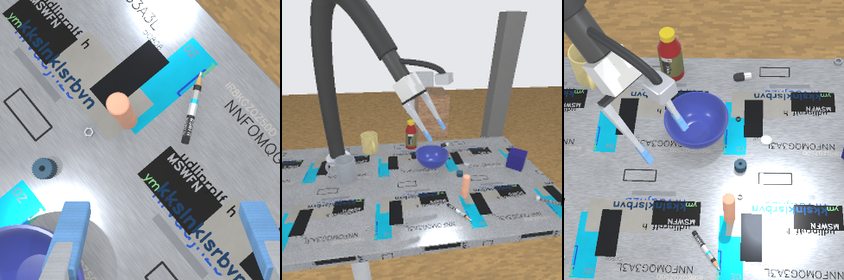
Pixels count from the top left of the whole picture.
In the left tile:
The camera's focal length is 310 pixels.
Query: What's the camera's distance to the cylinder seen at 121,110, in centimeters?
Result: 28.2 cm.
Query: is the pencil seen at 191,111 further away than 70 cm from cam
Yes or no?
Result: No.
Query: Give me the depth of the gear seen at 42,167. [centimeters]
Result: 35.2 cm.
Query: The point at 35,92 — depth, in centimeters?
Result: 37.4 cm.
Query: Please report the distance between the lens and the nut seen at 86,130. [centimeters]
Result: 35.9 cm.
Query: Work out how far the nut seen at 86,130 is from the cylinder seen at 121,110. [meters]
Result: 0.090 m.
